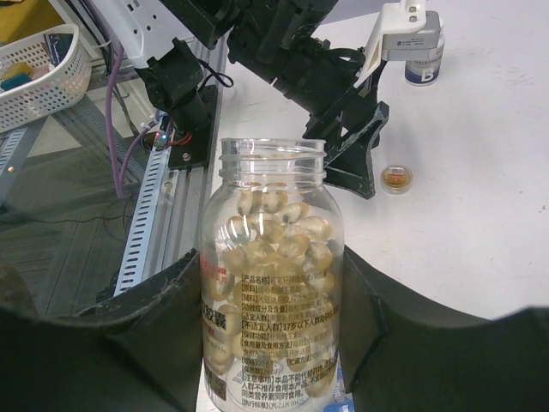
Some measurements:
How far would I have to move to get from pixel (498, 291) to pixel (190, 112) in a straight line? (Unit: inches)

19.1 inches

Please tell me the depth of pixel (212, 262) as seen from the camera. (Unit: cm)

10.3 centimetres

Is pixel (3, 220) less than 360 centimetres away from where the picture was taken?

yes

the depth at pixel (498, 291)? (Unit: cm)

33.9 centimetres

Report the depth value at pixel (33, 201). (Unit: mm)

1781 millimetres

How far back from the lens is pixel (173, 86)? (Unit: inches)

19.0 inches

